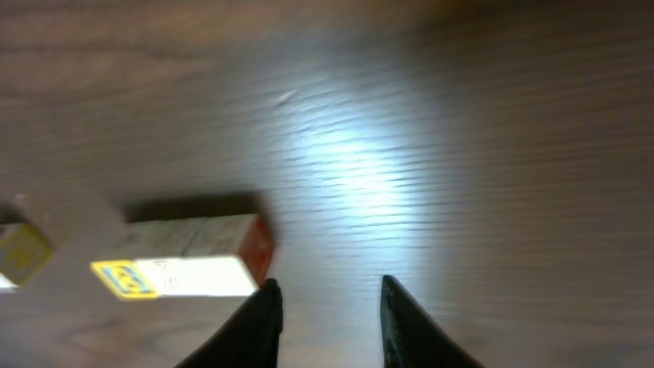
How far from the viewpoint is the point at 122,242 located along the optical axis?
18.0 centimetres

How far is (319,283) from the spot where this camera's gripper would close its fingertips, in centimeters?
10.4

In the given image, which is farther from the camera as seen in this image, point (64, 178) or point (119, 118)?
point (64, 178)

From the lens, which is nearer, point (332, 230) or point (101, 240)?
point (332, 230)

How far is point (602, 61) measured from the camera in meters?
0.105

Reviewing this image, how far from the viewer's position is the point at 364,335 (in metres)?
0.219

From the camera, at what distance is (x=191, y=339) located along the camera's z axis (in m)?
0.268

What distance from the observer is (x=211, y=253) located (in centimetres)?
15.7

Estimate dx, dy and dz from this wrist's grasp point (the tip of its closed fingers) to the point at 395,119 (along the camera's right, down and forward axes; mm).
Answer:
(28, -60, 34)

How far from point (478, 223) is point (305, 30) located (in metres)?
0.111

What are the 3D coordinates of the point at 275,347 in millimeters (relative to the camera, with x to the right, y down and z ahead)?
(-13, 44, 88)

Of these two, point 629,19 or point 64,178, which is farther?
point 64,178

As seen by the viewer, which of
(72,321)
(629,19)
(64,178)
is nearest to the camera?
(629,19)

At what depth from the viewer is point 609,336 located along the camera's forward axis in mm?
178

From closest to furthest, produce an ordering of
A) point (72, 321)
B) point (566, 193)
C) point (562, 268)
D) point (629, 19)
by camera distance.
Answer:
point (629, 19) < point (566, 193) < point (562, 268) < point (72, 321)

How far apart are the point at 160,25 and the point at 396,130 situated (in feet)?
0.322

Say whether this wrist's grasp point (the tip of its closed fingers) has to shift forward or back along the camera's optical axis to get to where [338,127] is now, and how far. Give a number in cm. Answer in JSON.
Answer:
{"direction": "forward", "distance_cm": 4.0}

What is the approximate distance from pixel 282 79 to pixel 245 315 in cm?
8.8

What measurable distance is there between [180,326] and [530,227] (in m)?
0.252

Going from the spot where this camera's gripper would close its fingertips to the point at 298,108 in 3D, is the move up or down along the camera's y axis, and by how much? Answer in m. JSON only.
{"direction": "up", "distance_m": 0.065}

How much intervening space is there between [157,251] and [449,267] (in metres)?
0.148

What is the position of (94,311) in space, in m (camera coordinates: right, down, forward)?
(-0.189, 0.106, 0.270)

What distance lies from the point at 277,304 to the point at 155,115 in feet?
0.348

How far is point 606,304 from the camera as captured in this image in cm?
16.5

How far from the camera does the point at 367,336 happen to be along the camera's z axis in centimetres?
21.9

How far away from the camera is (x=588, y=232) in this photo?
0.142m

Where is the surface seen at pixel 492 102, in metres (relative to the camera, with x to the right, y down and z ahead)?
(0.060, -0.029, 0.118)
